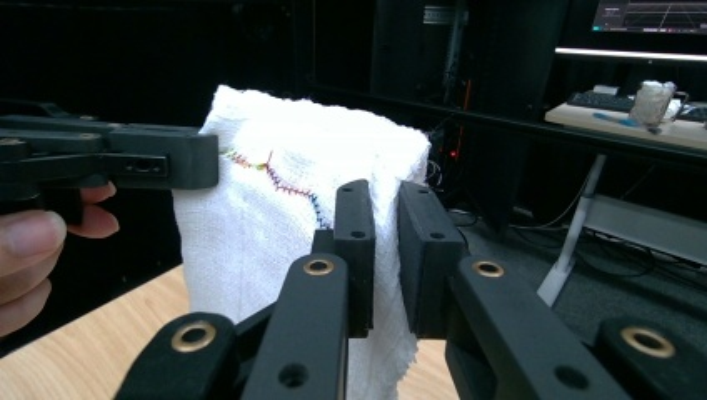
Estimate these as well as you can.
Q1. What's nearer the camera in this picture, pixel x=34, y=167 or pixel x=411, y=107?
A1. pixel x=34, y=167

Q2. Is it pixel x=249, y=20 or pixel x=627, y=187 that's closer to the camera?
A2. pixel x=249, y=20

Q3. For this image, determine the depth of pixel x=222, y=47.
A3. 1.259 m

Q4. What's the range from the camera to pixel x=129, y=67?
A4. 1.069 m

